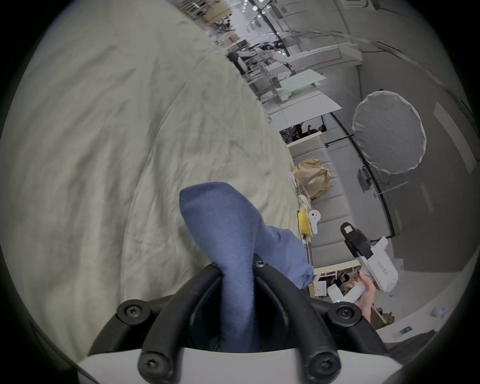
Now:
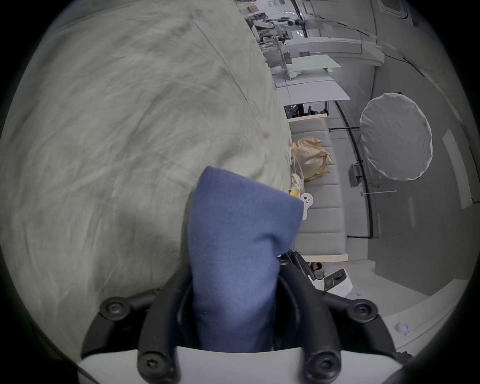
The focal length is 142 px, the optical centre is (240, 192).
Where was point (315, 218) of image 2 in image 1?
[326, 230]
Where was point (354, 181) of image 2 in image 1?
[365, 184]
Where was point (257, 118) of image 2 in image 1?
[258, 164]
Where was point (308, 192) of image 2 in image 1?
[315, 208]
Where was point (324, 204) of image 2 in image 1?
[332, 215]
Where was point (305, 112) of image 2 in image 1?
[304, 132]
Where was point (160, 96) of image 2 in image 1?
[209, 180]
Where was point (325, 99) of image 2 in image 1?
[320, 114]
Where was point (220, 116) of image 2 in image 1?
[235, 178]
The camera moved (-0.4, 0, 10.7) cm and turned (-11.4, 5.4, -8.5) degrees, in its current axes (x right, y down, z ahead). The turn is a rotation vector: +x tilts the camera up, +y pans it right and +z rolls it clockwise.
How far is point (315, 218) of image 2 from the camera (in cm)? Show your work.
Same point in image 1: (326, 230)
Lens distortion: too large to triangulate
Depth by eye: about 85.7 cm
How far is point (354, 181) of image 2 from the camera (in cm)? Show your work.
Same point in image 1: (365, 184)
Lens distortion: too large to triangulate
Depth by eye: about 523.9 cm
